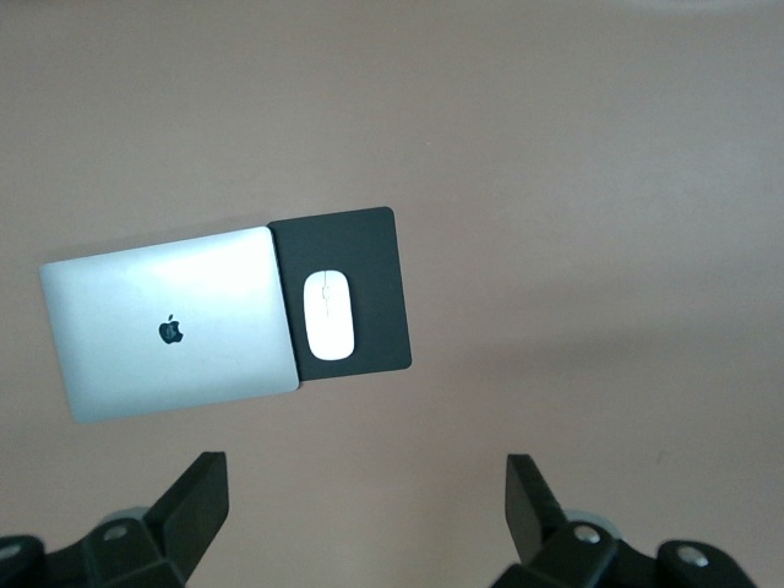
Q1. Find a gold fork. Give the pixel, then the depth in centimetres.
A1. This image doesn't seem to have a gold fork in it.

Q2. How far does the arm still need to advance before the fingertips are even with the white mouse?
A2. The white mouse is 42.6cm ahead.

